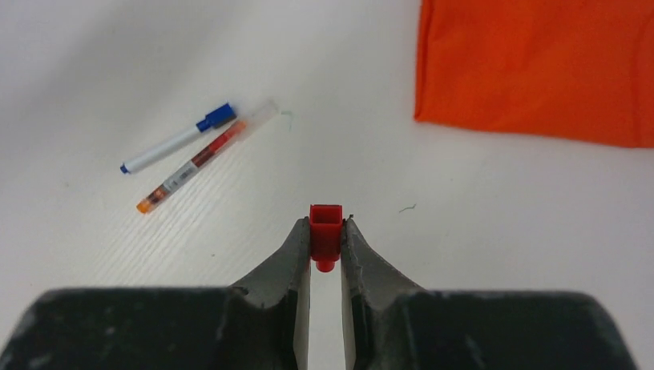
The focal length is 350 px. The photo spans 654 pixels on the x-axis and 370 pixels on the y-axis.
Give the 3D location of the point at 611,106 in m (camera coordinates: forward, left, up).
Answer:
(0.309, -0.258, 0.071)

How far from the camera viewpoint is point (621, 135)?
0.311m

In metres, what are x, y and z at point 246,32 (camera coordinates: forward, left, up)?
(0.309, 0.072, 0.137)

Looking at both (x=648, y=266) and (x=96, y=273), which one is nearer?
(x=96, y=273)

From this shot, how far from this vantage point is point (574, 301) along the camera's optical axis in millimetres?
34

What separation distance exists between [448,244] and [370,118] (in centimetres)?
13.1

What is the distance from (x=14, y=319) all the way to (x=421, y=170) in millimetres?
353

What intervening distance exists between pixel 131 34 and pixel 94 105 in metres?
0.069

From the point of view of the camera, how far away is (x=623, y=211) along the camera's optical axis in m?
0.321

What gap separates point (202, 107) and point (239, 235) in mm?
115

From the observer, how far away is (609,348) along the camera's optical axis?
0.031 meters

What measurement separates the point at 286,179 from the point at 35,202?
204 millimetres

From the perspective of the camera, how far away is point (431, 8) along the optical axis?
0.311 meters

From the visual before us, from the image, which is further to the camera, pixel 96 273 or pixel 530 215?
pixel 530 215

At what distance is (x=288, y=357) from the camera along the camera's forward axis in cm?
6.4

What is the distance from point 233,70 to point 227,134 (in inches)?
2.37

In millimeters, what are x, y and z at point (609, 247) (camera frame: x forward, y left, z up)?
(316, -262, -58)

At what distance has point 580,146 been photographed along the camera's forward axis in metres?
0.323

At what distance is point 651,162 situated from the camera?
327 millimetres

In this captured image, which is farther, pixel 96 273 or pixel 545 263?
pixel 545 263

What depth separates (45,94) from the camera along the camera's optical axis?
0.954 feet
